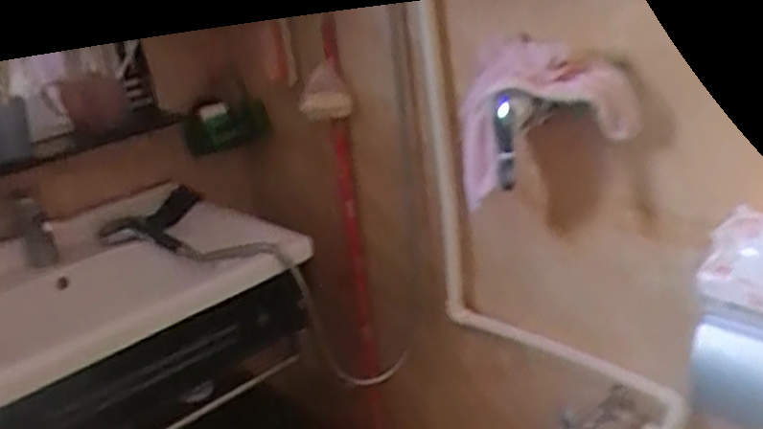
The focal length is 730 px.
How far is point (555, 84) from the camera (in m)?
0.819
